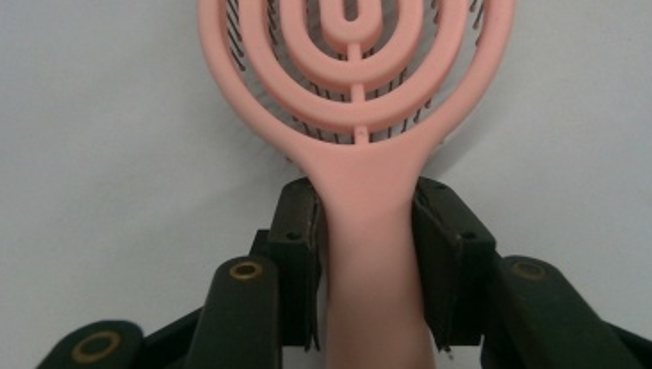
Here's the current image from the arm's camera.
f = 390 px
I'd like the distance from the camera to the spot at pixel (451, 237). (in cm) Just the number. 6.9
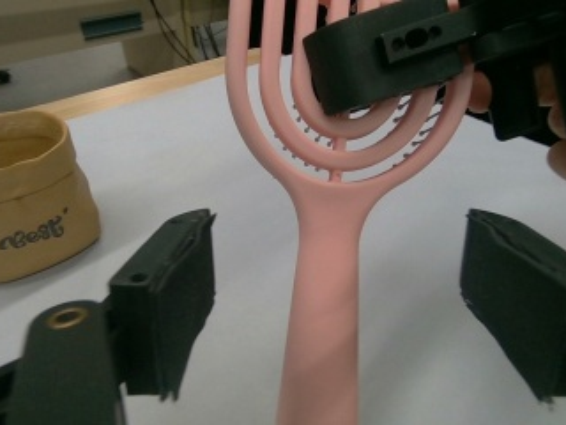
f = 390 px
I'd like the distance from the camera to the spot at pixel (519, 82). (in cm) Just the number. 14.3
